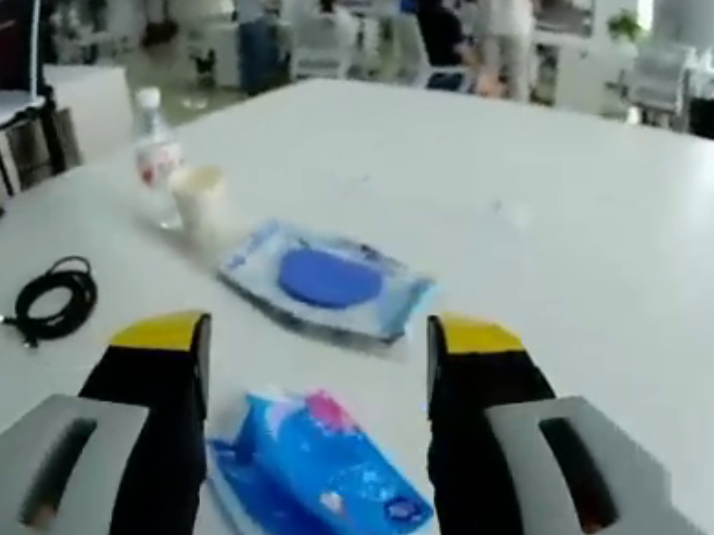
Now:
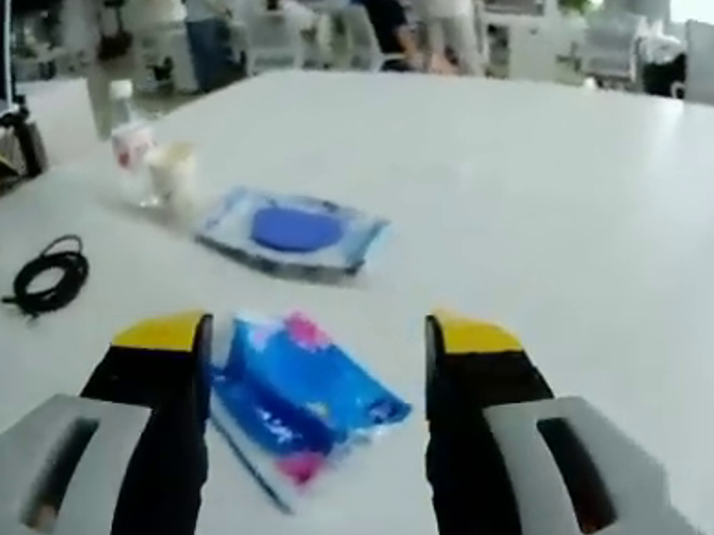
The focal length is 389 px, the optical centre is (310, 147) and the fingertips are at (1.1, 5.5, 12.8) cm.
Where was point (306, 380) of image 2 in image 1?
[323, 465]
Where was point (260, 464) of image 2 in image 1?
out of view
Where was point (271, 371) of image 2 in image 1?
[286, 454]
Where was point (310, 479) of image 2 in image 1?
out of view
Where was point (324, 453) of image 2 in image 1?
out of view
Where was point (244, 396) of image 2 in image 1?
[253, 480]
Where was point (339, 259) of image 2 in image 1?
[375, 325]
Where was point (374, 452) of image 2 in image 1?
out of view
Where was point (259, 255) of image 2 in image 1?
[284, 309]
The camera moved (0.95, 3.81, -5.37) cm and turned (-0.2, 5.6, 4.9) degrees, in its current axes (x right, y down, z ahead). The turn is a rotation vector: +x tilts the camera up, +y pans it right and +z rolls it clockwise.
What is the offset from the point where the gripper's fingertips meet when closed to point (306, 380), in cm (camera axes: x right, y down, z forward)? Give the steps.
In image 1: (323, 465)
Lens distortion: too large to triangulate
Depth ~ 23.4 cm
Right of the camera ~ -0.3 cm
Down from the camera ~ 16.1 cm
From the fingertips = (right, down, depth) - fingertips = (-0.3, 16.1, 23.4) - (1.1, 5.5, 12.8) = (-1.4, 10.6, 10.6) cm
If I closed now, would that point be between the fingertips? no
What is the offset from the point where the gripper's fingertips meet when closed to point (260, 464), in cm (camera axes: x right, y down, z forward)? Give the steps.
In image 1: out of view, so can't triangulate
Depth ~ 18.0 cm
Right of the camera ~ -3.1 cm
Down from the camera ~ 19.7 cm
From the fingertips = (right, down, depth) - fingertips = (-3.1, 19.7, 18.0) - (1.1, 5.5, 12.8) = (-4.2, 14.2, 5.2) cm
If I closed now, would that point be between the fingertips? no
